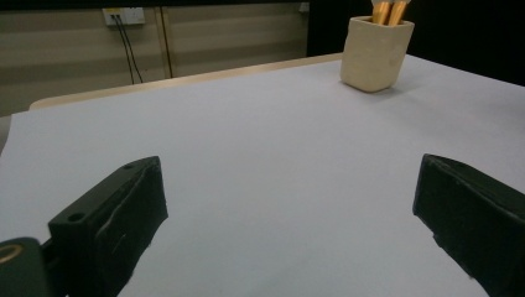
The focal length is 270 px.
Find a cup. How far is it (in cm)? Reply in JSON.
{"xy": [377, 45], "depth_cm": 41.4}
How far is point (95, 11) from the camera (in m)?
1.19
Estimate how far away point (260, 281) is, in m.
0.18
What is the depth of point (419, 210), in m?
0.09
